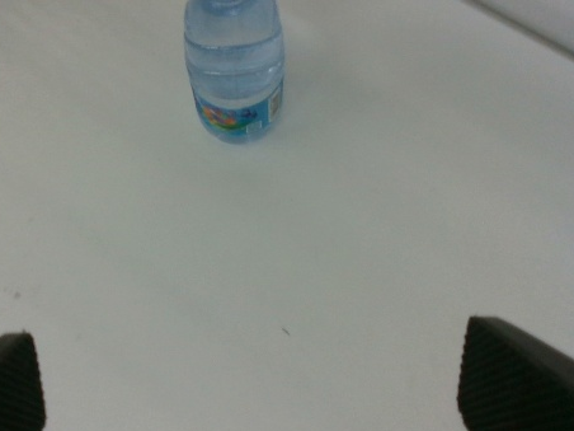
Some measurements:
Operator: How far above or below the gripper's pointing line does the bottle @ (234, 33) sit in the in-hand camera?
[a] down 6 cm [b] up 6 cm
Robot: b
